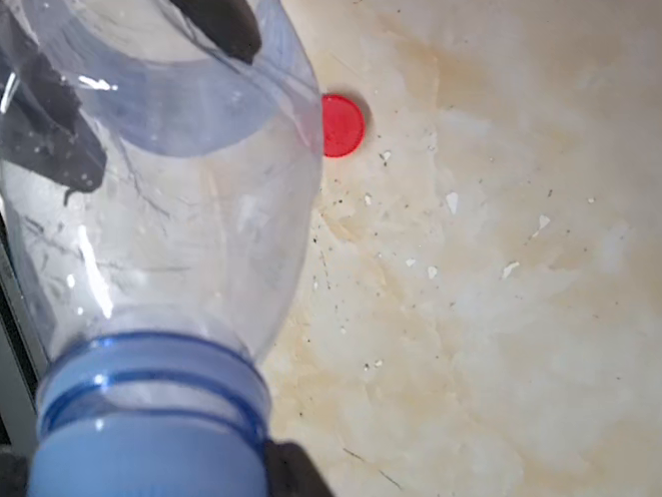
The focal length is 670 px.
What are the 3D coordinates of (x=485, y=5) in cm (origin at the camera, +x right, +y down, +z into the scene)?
(7.7, -11.8, 36.4)

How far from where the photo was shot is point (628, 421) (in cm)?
40.2

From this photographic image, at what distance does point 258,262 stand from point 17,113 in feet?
0.155

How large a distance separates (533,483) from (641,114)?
179mm

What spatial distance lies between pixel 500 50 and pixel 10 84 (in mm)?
303

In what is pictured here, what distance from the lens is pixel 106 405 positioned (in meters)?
0.084

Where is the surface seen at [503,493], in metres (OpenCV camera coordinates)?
(0.078, 0.109, 0.404)

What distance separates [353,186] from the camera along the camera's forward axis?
375mm

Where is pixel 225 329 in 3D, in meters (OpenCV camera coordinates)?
(-0.015, 0.010, 0.098)

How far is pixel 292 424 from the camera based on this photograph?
1.290 feet

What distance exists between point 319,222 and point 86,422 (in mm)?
298

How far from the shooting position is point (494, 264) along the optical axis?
38.6cm

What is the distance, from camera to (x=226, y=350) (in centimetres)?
9.4

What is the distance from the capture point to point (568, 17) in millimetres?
368

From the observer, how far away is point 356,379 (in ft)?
1.283

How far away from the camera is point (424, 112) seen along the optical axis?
37.1 cm
